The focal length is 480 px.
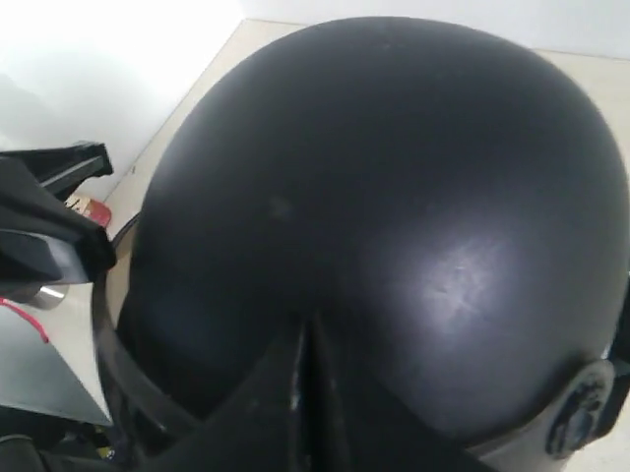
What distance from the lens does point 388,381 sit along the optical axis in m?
0.115

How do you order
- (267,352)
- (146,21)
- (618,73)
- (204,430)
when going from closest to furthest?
(204,430) → (267,352) → (618,73) → (146,21)

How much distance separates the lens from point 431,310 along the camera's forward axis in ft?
0.380

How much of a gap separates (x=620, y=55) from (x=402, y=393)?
0.580 meters

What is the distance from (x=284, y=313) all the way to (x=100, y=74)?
2.409 feet

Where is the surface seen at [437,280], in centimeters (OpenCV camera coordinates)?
(3.0, 1.6, 11.7)

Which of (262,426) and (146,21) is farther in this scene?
(146,21)

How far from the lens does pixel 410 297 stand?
115 mm

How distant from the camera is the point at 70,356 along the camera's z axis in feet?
2.281

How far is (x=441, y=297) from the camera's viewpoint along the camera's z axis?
116 millimetres

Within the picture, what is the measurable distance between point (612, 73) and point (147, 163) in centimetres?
69.1

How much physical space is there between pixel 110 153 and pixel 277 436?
2.716ft

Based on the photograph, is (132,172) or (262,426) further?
(132,172)

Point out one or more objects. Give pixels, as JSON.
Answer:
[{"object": "dome", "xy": [394, 197]}]

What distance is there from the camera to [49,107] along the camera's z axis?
700 millimetres

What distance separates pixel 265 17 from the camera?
866 mm

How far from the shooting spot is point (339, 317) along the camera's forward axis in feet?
0.378

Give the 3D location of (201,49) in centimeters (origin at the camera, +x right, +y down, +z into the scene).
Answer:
(-19.6, -28.9, 84.9)
